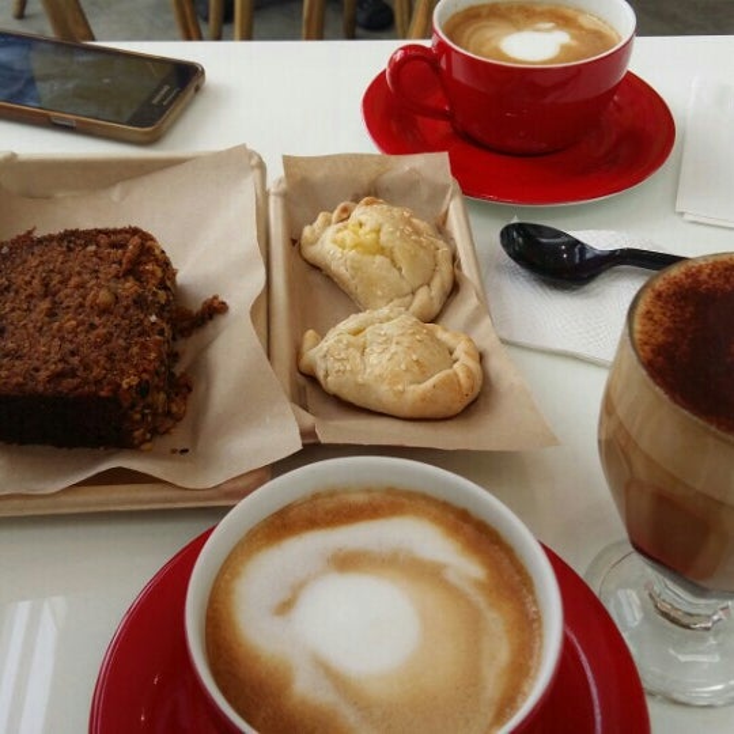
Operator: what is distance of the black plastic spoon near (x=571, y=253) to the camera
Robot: ~57.7 centimeters
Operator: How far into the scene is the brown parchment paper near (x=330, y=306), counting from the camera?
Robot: ~58.0 centimeters
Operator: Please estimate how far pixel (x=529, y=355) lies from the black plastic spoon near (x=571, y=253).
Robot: ~5.5 centimeters
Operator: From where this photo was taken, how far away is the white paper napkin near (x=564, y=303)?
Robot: ~56.8 centimeters
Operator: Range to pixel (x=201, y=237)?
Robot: ~59.7 centimeters
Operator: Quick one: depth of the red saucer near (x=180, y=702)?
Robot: ~42.4 centimeters
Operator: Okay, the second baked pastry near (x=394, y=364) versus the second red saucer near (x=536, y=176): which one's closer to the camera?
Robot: the second baked pastry
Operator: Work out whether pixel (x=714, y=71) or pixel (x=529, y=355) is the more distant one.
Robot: pixel (x=714, y=71)
